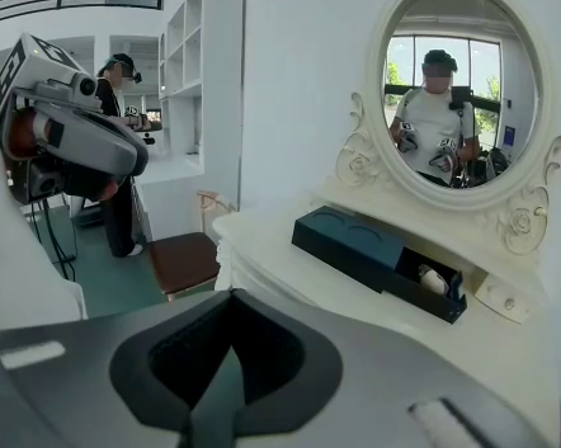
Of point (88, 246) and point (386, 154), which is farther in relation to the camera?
point (88, 246)

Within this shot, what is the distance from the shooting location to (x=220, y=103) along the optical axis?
88.9cm

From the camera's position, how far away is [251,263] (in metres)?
0.452

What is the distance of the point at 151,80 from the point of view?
77.09 inches

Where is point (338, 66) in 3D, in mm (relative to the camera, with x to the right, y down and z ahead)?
(234, -543, 558)

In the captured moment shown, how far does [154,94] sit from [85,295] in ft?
9.341

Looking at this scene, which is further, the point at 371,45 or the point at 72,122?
the point at 371,45

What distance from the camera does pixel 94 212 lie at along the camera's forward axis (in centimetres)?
147.4

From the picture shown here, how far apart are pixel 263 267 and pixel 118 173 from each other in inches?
14.44

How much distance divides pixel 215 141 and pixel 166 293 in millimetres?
833

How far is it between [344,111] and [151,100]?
2996 millimetres

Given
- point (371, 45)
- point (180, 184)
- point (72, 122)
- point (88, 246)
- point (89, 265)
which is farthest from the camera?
point (88, 246)

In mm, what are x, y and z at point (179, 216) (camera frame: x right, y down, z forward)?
(-583, -37, 1008)

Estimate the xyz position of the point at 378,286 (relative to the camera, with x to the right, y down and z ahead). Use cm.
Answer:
(20.9, 13.1, 39.5)

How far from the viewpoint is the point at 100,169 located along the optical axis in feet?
0.296

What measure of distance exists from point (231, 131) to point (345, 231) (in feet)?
2.958

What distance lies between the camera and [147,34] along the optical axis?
1444 mm

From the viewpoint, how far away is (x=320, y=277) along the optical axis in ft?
1.406

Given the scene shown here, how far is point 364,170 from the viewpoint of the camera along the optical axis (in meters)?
0.615

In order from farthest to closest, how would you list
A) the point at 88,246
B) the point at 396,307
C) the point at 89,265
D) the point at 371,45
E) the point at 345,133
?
the point at 88,246 → the point at 89,265 → the point at 345,133 → the point at 371,45 → the point at 396,307

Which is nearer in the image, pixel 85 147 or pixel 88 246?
pixel 85 147

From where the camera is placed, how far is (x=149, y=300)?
3.384 ft

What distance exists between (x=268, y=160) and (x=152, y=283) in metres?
1.155
